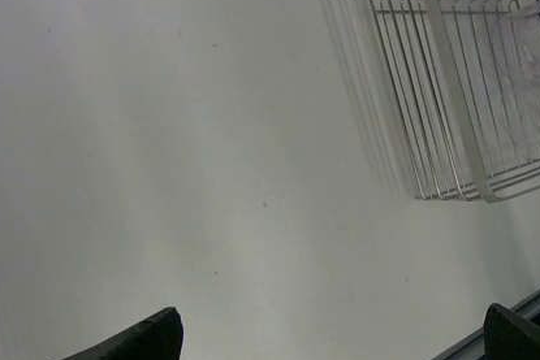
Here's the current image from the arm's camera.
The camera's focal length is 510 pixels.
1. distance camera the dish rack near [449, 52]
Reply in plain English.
It's about 0.436 m away.
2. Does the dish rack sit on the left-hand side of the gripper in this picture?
No
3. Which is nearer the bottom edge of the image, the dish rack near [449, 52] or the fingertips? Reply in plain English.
The fingertips are nearer the bottom of the image than the dish rack near [449, 52].
